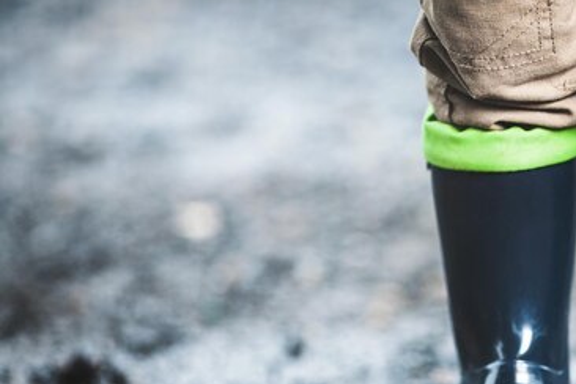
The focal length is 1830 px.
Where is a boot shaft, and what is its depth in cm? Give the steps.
Pixel: (509, 262)
Edges: (507, 173), (512, 359)
Size in the image = √((512 - 507)² + (359 - 173)²) = 186 px
True size ≈ 10.3 cm
Depth = focal length · true size / size in the image = 1830 · 10.3 / 186 = 101.3 cm
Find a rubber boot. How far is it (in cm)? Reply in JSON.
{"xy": [507, 343], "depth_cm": 101.9}
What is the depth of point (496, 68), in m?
0.95
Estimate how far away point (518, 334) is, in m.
1.02
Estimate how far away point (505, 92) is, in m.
0.96
